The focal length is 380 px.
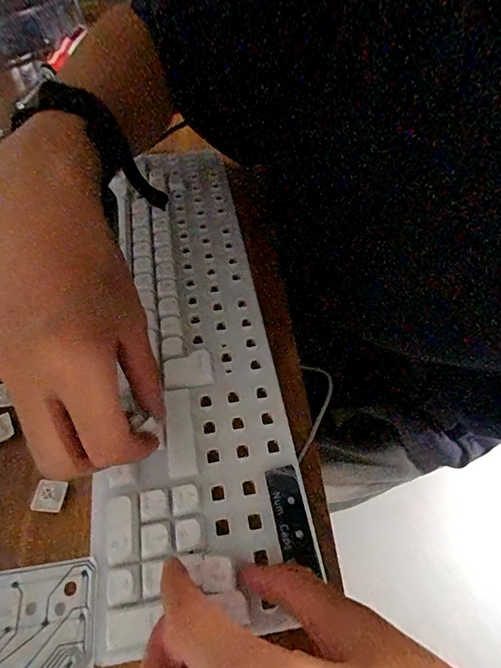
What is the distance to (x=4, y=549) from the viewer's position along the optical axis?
20.6cm

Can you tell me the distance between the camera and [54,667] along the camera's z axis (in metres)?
0.177

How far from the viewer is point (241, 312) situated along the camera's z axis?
300 mm

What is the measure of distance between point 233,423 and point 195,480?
0.043m

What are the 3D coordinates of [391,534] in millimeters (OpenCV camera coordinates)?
(164, 235, 443)

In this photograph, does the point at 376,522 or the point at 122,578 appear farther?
the point at 376,522

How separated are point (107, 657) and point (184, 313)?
0.696 feet

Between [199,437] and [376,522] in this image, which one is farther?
[376,522]

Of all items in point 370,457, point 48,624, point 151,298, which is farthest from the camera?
point 370,457

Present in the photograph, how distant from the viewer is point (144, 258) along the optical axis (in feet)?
1.063

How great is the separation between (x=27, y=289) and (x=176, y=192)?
219 millimetres

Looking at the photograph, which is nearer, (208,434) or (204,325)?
(208,434)

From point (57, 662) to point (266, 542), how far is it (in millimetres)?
118

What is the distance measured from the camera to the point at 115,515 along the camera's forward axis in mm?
212

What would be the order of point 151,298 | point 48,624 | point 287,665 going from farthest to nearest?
point 151,298
point 48,624
point 287,665

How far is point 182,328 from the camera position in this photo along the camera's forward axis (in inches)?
11.35

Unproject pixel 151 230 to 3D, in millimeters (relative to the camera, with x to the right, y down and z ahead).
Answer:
(-93, -96, 347)

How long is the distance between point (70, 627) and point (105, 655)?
23 mm

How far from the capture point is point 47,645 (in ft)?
0.598

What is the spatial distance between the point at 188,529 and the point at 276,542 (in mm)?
50

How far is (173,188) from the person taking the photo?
15.02 inches

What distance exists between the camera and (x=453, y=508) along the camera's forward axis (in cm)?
43.5

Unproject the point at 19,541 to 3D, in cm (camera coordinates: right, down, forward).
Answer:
(-13.4, 12.0, 20.9)
